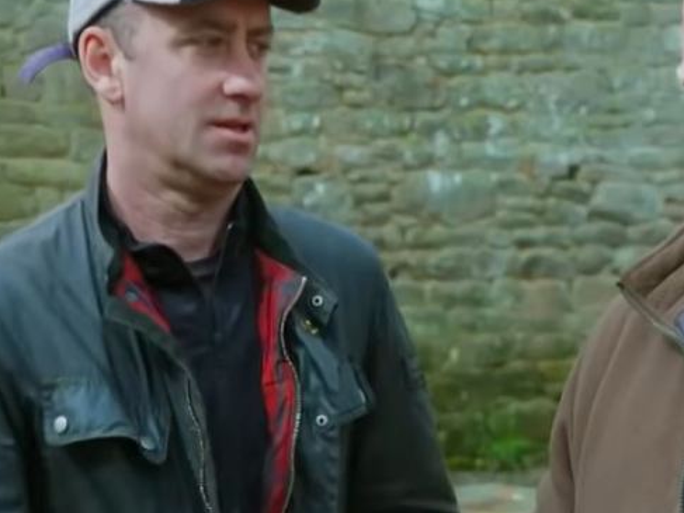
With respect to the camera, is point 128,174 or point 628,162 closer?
point 128,174

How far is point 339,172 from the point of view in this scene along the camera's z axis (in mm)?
7683

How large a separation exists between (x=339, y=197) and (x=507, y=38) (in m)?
1.04

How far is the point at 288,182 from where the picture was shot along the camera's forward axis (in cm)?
758

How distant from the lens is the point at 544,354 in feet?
26.8

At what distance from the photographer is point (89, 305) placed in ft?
7.27

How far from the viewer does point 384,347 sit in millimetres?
2449

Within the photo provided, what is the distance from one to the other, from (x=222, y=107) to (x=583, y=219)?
20.2 ft

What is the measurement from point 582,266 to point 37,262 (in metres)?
6.15

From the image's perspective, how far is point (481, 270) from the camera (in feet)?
26.3

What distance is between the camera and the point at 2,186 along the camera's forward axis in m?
7.00

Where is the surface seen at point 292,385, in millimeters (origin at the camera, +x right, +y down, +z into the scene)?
(-59, 155, 2269)

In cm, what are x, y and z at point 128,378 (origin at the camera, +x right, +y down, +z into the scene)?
(-24, 14, 218)

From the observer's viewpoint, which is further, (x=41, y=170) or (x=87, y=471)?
(x=41, y=170)

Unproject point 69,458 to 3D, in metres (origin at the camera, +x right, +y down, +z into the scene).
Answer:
(-0.31, 0.23, 2.15)

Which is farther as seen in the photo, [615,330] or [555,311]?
[555,311]

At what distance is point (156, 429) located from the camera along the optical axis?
2154 mm

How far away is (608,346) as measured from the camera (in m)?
2.19

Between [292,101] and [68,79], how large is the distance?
0.95m

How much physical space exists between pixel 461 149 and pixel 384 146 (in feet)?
1.19

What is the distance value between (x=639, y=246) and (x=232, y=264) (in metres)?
6.16
